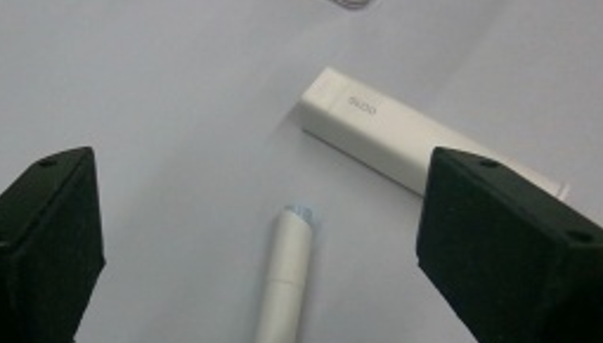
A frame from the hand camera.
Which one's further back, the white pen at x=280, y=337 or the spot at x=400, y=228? the spot at x=400, y=228
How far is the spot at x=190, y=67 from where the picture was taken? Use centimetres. roughly 22.4 centimetres
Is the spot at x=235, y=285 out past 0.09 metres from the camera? yes
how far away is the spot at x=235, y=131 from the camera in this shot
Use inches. roughly 8.2 inches
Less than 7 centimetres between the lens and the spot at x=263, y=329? no
